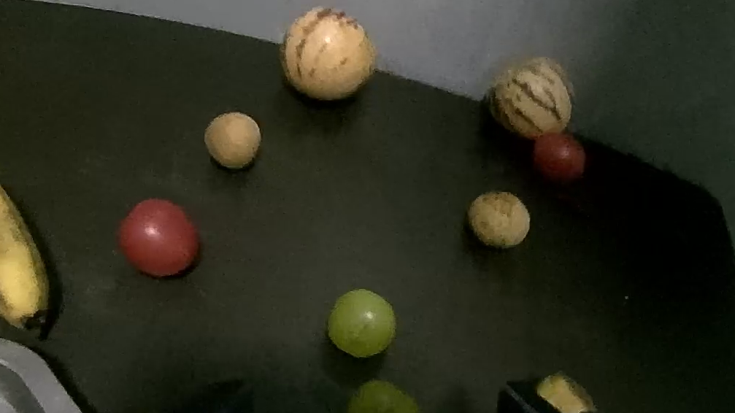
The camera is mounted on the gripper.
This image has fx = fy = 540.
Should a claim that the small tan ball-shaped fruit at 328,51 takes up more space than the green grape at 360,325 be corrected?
no
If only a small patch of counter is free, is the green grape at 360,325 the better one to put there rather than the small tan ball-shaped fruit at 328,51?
yes
